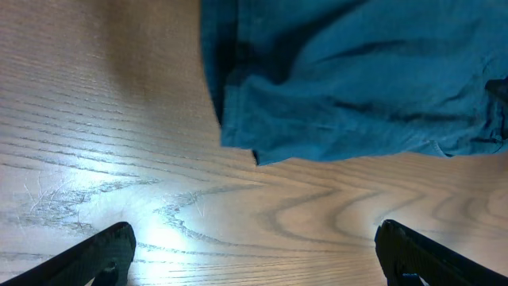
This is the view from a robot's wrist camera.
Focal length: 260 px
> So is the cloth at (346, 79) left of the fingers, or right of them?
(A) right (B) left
A
